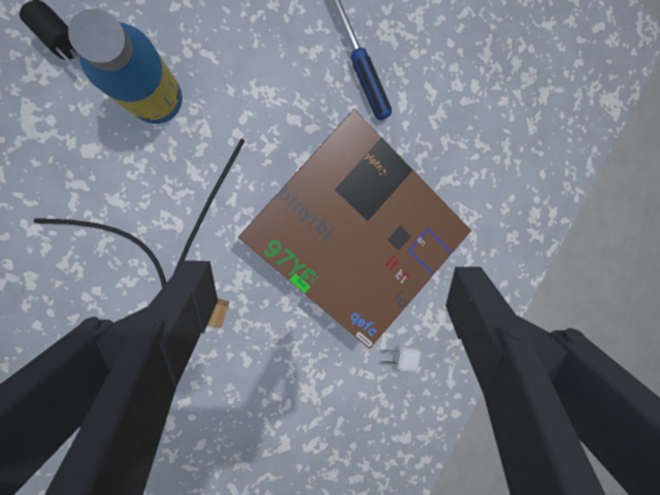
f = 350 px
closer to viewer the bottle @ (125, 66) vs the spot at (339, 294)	bottle @ (125, 66)
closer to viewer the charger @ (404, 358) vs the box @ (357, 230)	box
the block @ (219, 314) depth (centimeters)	33
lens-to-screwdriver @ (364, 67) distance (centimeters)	33
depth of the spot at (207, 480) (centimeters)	36
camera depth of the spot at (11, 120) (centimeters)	30
